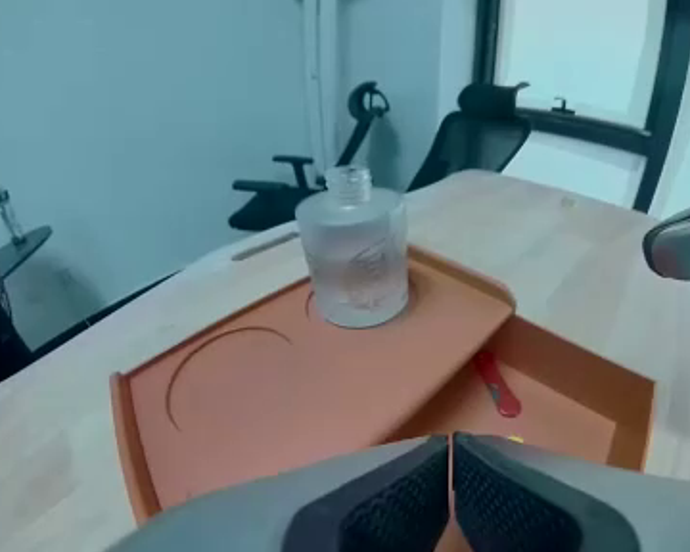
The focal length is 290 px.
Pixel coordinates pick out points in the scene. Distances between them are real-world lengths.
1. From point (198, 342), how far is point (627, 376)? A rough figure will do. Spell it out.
two hundred ninety-two millimetres
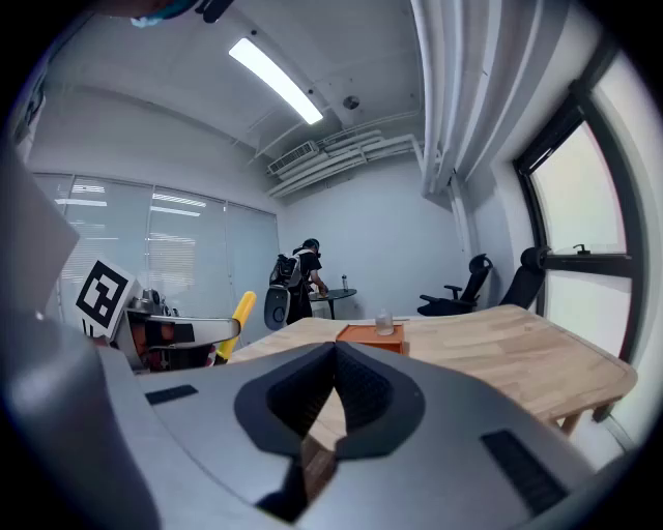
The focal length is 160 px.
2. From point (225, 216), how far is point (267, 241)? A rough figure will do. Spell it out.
eight hundred sixty-five millimetres
